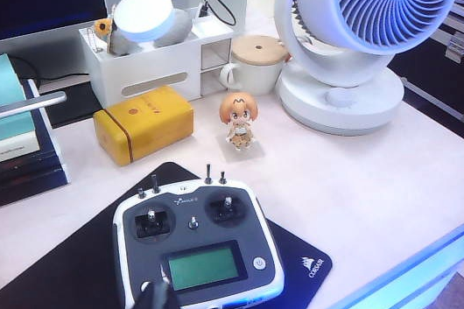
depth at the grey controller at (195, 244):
431 millimetres
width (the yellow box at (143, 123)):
92 millimetres
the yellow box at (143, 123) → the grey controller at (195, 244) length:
217 millimetres
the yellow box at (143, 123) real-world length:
153 millimetres
